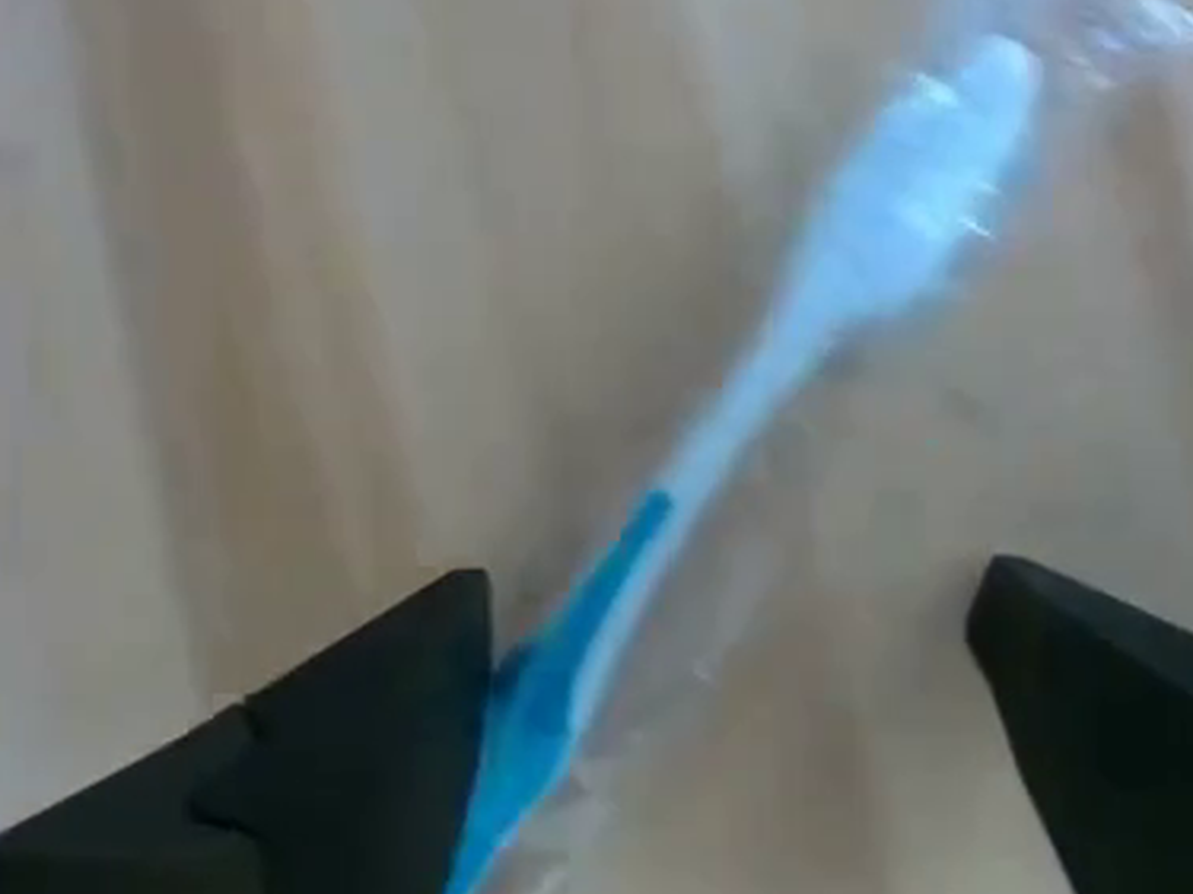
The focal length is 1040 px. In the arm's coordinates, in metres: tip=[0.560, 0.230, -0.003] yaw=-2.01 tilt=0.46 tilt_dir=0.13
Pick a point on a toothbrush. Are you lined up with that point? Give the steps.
Toothbrush: pixel (930, 163)
Spot straight below the gripper: (766, 617)
Gap right in the image ≈ 0.017 m
Gap up in the image ≈ 0.043 m
Image right, in the arm's axes = (cos(yaw), sin(yaw)) = (cos(-2.01), sin(-2.01)) = (-0.425, -0.905)
Image up, in the arm's axes = (-sin(yaw), cos(yaw)) = (0.905, -0.425)
Move = gap right × image right + gap up × image up = 0.017 × (-0.425, -0.905) + 0.043 × (0.905, -0.425) = (0.032, -0.034) m
Goal = tip + move = (0.560, 0.230) + (0.032, -0.034) = (0.592, 0.196) m
Length of the move = √(0.032² + (-0.034)²) = 0.047 m
Lined up (within 0.02 m)? 0.047 ≥ 0.02, so no
